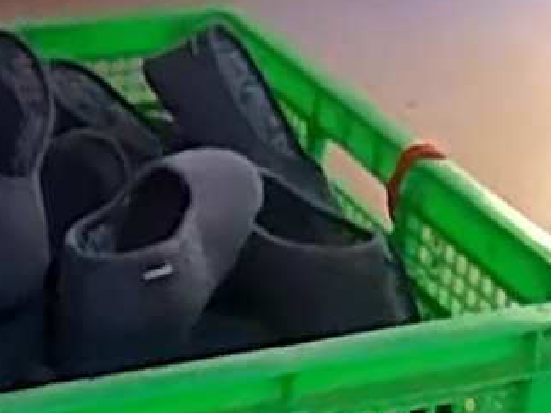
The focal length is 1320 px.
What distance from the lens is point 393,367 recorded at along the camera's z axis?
29.63 inches

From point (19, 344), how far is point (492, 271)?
0.337m

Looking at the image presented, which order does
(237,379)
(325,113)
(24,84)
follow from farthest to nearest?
(325,113) → (24,84) → (237,379)

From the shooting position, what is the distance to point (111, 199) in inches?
35.29

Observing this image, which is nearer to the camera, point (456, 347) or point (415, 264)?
point (456, 347)

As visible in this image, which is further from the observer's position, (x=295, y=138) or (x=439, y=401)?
(x=295, y=138)

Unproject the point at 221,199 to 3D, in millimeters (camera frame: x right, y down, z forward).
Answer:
(-37, -5, 908)

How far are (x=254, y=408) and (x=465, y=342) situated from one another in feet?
0.428

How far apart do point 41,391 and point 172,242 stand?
155mm

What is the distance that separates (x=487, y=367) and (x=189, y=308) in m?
0.186

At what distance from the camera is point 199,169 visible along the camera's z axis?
93.3 cm

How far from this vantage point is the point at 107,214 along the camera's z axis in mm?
891

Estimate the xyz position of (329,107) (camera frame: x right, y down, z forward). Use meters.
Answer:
(0.045, -0.083, 1.125)

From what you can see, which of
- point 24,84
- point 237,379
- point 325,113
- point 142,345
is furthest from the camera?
point 325,113

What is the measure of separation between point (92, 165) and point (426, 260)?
0.258 m

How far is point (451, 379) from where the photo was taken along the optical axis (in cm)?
77.3

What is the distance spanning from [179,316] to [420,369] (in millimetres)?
159

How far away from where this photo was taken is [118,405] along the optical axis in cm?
68.3

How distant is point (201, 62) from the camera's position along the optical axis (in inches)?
45.13

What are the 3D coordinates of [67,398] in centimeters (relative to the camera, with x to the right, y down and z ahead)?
(-10.7, 9.9, 66.9)

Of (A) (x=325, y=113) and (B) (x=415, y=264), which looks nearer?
(B) (x=415, y=264)

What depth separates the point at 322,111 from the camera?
112.1 centimetres

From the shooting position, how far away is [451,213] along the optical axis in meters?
0.964
